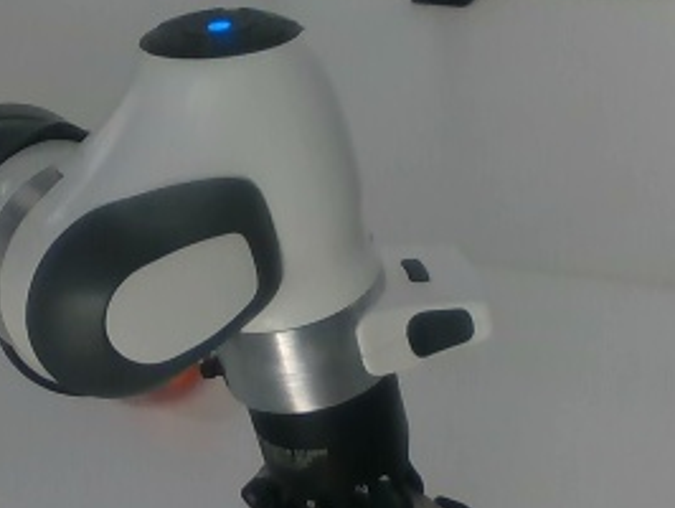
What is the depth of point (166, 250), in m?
0.61
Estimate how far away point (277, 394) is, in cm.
70.3
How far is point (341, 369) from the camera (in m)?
0.70
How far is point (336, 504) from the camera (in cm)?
77.8
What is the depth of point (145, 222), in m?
0.61
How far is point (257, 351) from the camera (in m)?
0.69
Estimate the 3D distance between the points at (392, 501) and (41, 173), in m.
0.24
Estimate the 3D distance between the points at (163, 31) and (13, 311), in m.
0.13
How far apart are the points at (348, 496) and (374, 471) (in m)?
0.04
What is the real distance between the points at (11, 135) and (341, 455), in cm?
21.3
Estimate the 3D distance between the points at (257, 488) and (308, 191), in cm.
21.9
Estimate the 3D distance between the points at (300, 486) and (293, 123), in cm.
19.3
